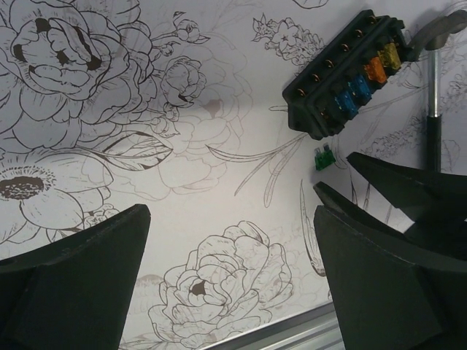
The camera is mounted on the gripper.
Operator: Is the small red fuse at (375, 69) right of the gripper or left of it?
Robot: Right for the small red fuse at (375, 69).
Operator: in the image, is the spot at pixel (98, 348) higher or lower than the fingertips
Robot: In the image, the spot at pixel (98, 348) appears lower than the fingertips.
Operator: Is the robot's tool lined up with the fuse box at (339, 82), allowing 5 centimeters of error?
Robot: no
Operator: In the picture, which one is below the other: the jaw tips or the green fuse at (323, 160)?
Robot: The jaw tips appear below the green fuse at (323, 160) in the picture.
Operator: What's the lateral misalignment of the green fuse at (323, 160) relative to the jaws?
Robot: Something like 8.5 centimeters to the right.
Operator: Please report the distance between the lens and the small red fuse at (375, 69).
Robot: Its depth is about 19.9 centimeters.
